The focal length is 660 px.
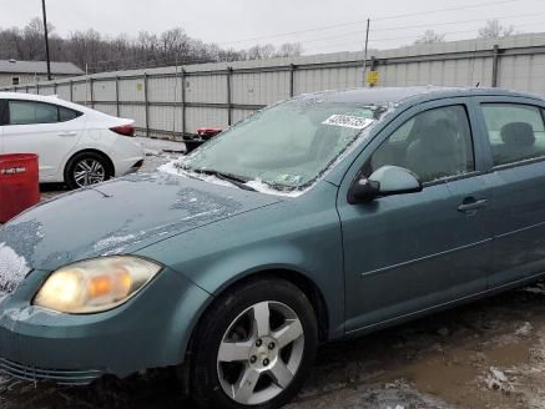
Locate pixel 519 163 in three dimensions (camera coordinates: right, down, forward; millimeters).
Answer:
(1603, -263, 4229)

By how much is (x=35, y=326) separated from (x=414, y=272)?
1.98m

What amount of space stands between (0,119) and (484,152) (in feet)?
24.7

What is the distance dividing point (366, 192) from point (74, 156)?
288 inches

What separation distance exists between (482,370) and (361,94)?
6.01 ft

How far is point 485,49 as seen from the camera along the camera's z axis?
10782 mm

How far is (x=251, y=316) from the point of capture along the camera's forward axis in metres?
3.04

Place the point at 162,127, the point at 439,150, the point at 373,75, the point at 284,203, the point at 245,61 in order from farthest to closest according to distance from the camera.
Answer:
the point at 162,127
the point at 245,61
the point at 373,75
the point at 439,150
the point at 284,203

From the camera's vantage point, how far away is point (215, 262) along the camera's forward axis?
9.61ft

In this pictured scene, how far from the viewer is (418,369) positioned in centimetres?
372

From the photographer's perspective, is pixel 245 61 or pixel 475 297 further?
pixel 245 61

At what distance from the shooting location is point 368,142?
11.8 feet

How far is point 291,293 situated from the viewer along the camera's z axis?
3.14m

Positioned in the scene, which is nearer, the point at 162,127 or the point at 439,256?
the point at 439,256

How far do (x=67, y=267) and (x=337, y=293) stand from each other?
1314mm

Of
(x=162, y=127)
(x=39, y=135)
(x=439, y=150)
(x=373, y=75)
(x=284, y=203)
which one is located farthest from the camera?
(x=162, y=127)

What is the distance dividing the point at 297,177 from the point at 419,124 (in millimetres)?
871

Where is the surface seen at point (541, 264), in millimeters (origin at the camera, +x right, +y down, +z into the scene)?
(1824, 409, 4379)

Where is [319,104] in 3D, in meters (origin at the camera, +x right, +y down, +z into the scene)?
(0.31, -0.64, 4.24)

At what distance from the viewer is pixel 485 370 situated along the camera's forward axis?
145 inches

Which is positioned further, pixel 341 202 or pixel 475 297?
pixel 475 297

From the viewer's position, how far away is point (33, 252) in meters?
3.11

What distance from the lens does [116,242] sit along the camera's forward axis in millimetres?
2954
